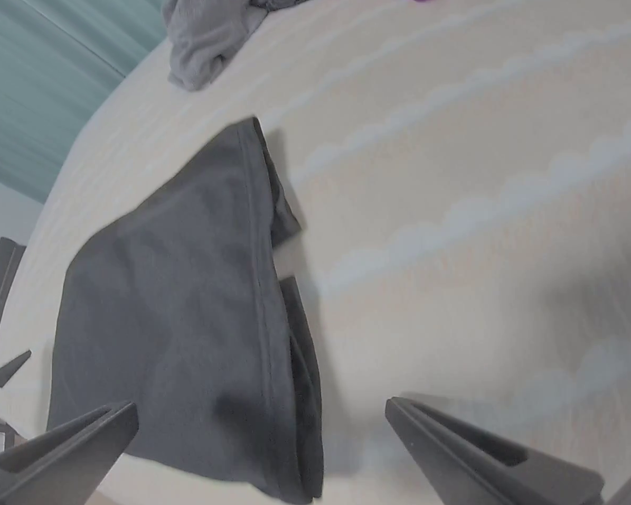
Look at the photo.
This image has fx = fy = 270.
[request] 9in: is the spot at (x=149, y=82) farther than that from the camera? Return a boolean.
[reply] true
[request] 2.9in: is the spot at (x=239, y=407) farther than that from the camera? Return a boolean.
[reply] true
[request] 2in: is the spot at (x=377, y=402) farther than that from the camera? Return a boolean.
[reply] true
[request] 6in: is the spot at (x=217, y=36) farther than that from the camera? Return a boolean.
[reply] true
[request] 6.5in: is the spot at (x=462, y=192) farther than that from the camera? Return a boolean.
[reply] false
